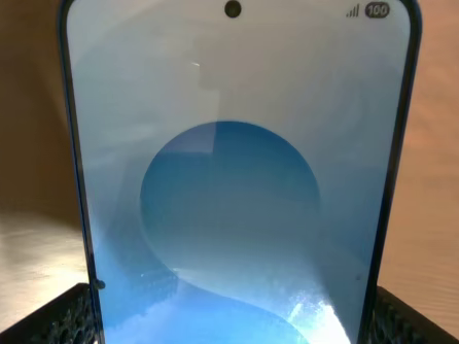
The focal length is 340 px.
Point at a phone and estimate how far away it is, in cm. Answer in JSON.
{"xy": [238, 96], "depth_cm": 7.4}
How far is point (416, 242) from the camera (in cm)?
19.7
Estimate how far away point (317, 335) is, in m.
0.092
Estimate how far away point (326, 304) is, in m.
0.089
